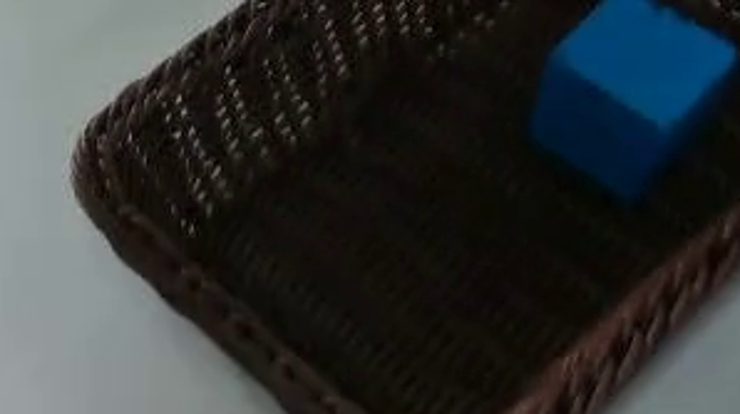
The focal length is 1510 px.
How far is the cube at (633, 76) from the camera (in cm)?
56.8
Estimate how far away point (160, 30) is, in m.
0.660
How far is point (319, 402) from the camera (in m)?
0.471
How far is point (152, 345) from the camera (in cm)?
56.0
